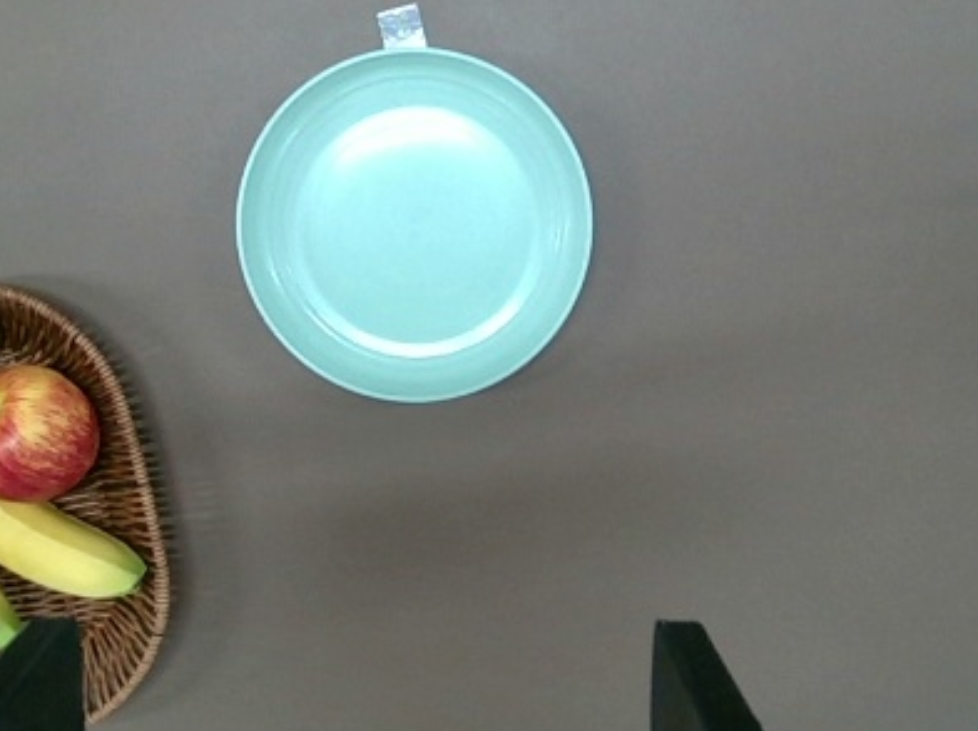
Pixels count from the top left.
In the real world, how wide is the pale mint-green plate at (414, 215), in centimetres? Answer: Something like 19.6 cm.
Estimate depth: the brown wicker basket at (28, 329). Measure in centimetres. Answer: It's about 54.9 cm away.
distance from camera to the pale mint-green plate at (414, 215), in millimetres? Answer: Approximately 553 mm.
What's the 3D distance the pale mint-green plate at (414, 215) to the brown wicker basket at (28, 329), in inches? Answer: Approximately 9.1 in.
